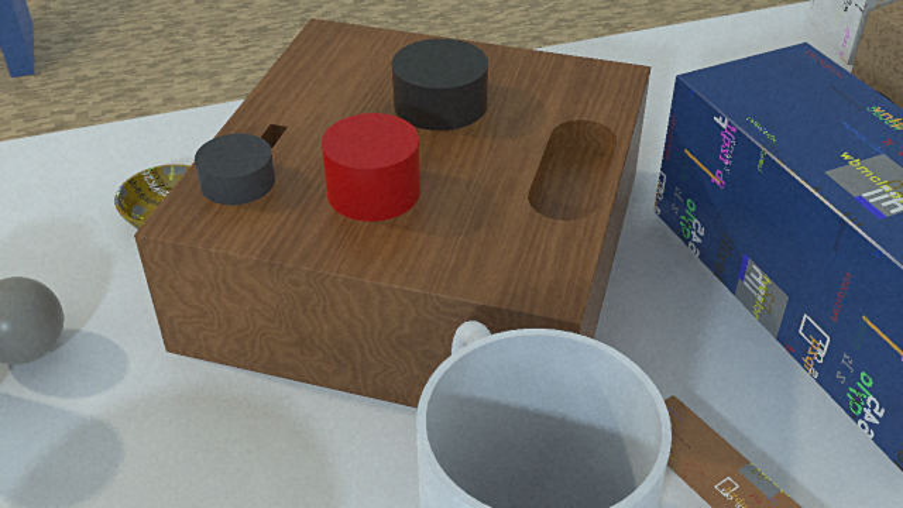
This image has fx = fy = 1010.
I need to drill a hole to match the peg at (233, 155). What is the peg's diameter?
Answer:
3.5 centimetres
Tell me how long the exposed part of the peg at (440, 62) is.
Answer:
2.5 centimetres
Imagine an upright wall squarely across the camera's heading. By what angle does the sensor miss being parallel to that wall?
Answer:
41 deg
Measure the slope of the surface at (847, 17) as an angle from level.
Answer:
90 deg
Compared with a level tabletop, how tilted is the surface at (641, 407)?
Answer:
90 deg
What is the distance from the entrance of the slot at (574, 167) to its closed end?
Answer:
1.7 centimetres
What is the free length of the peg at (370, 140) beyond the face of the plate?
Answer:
2.9 centimetres
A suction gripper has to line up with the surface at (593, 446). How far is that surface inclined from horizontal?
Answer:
90 deg
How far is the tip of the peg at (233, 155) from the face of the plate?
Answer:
1.5 centimetres
